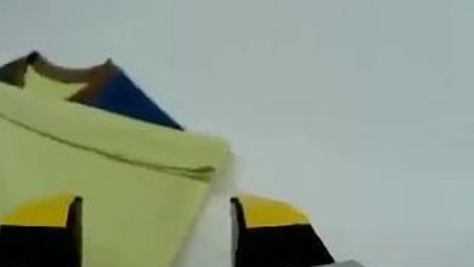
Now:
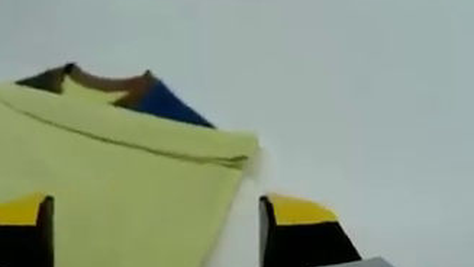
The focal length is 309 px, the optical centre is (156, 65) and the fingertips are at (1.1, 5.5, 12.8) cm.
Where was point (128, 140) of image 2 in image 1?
[86, 142]
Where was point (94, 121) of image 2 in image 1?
[53, 119]
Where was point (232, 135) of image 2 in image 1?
[199, 139]
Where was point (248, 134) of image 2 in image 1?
[217, 140]
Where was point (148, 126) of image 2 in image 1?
[106, 127]
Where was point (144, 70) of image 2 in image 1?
[106, 58]
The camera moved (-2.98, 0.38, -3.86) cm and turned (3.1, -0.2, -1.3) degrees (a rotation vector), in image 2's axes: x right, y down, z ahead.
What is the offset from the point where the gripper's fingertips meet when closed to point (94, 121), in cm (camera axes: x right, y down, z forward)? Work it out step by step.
Same point in image 1: (53, 119)
Lens distortion: too large to triangulate
Estimated depth: about 28.2 cm
Right of the camera = (x - centre x) * depth / focal length = (94 - 156) * 28.2 / 309 = -5.7 cm
Down from the camera = (y - centre y) * depth / focal length = (121 - 65) * 28.2 / 309 = 5.1 cm
Offset = (right, down, depth) - fingertips = (-5.7, 5.1, 28.2) - (1.1, 5.5, 12.8) = (-6.8, -0.4, 15.4) cm
Between the fingers? no
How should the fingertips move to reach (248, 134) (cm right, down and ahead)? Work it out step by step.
Same point in image 1: (217, 140)
Lens distortion: too large to triangulate
Estimated depth: about 20.9 cm
Right of the camera: about 6.6 cm
Down from the camera: about 4.9 cm
Offset = (right, down, depth) - fingertips = (6.6, 4.9, 20.9) - (1.1, 5.5, 12.8) = (5.5, -0.6, 8.1) cm
Between the fingers? no
